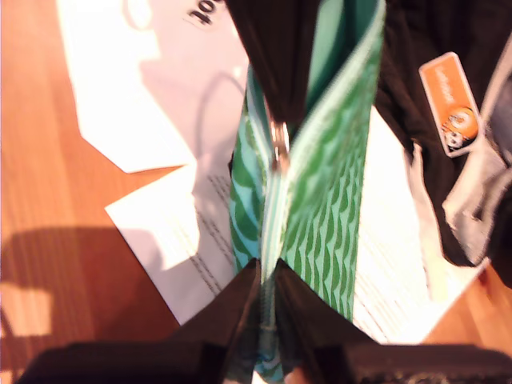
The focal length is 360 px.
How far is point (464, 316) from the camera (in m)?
0.30
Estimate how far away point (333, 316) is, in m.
0.09
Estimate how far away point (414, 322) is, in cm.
28.1
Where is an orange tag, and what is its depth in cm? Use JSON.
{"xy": [456, 114], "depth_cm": 34.8}
